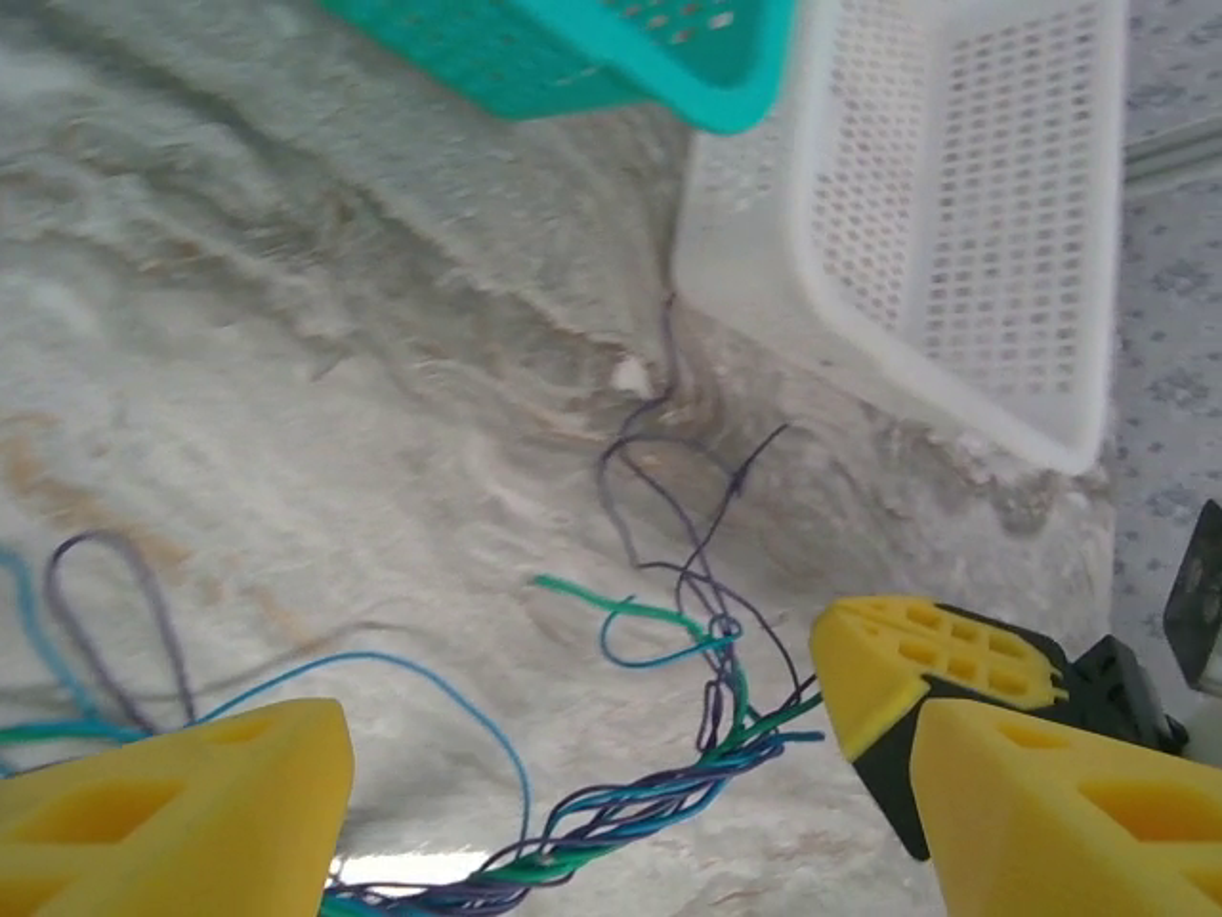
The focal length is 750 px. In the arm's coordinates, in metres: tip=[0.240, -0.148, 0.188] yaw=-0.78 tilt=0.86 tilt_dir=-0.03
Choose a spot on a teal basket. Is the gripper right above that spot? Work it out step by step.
Teal basket: at (527, 58)
Spot straight below the gripper: (260, 617)
Offset right in the image ≈ 0.054 m
Offset up in the image ≈ 0.170 m
Image right, in the arm's axes = (cos(yaw), sin(yaw)) = (cos(-0.78), sin(-0.78)) = (0.711, -0.703)
Image up, in the arm's axes = (-sin(yaw), cos(yaw)) = (0.703, 0.711)
Move = offset right × image right + offset up × image up = 0.054 × (0.711, -0.703) + 0.170 × (0.703, 0.711) = (0.158, 0.083) m
Target = tip + move = (0.240, -0.148) + (0.158, 0.083) = (0.398, -0.065) m
Distance to move = √(0.158² + 0.083²) = 0.178 m
Lined up (within 0.02 m)? 0.178 ≥ 0.02, so no
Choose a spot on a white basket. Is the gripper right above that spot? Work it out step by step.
White basket: at (909, 230)
Spot straight below the gripper: (260, 617)
Offset right in the image ≈ 0.362 m
Offset up in the image ≈ 0.211 m
Image right, in the arm's axes = (cos(yaw), sin(yaw)) = (cos(-0.78), sin(-0.78)) = (0.711, -0.703)
Image up, in the arm's axes = (-sin(yaw), cos(yaw)) = (0.703, 0.711)
Move = offset right × image right + offset up × image up = 0.362 × (0.711, -0.703) + 0.211 × (0.703, 0.711) = (0.406, -0.104) m
Target = tip + move = (0.240, -0.148) + (0.406, -0.104) = (0.646, -0.252) m
Distance to move = √(0.406² + (-0.104)²) = 0.419 m
Lined up (within 0.02 m)? 0.419 ≥ 0.02, so no
